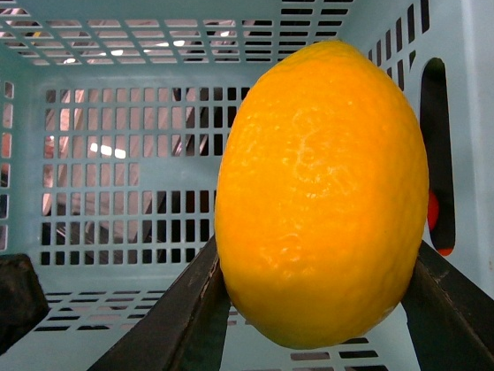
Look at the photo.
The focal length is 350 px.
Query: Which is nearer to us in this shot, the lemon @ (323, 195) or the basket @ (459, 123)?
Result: the lemon
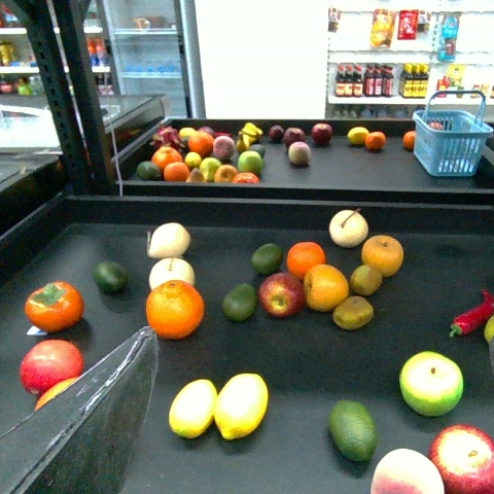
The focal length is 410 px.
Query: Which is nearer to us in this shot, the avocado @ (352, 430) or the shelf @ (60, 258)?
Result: the avocado
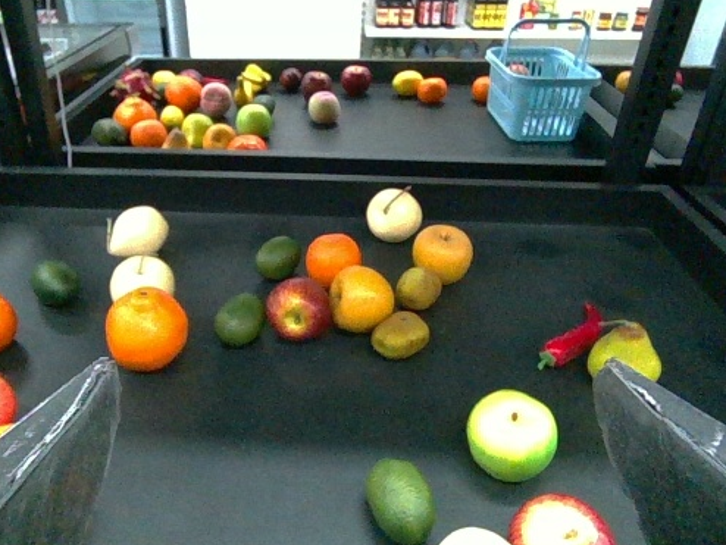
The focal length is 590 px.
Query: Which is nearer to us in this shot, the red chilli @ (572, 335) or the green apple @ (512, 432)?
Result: the green apple
